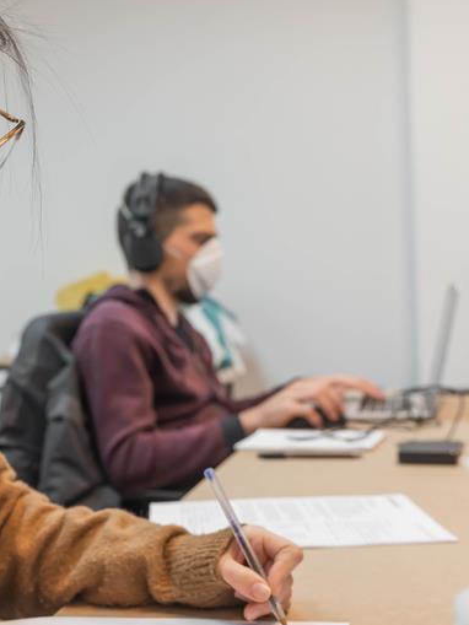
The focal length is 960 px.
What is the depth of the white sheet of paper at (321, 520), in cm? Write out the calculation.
Endpoints: (161, 524), (432, 516)
Actual span ≈ 34.0 cm
Span in pixels = √((432 - 161)² + (524 - 516)²) = 271 px
Depth = focal length · actual span / span in pixels = 960 · 34.0 / 271 = 120.4 cm
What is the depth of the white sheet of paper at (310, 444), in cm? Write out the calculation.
Endpoints: (237, 443), (381, 442)
Actual span ≈ 27.7 cm
Span in pixels = √((381 - 237)² + (443 - 442)²) = 144 px
Depth = focal length · actual span / span in pixels = 960 · 27.7 / 144 = 184.7 cm
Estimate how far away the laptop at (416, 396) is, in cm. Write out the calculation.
Endpoints: (459, 290), (345, 418)
Actual span ≈ 42.7 cm
Span in pixels = √((459 - 345)² + (418 - 290)²) = 171 px
Depth = focal length · actual span / span in pixels = 960 · 42.7 / 171 = 239.7 cm
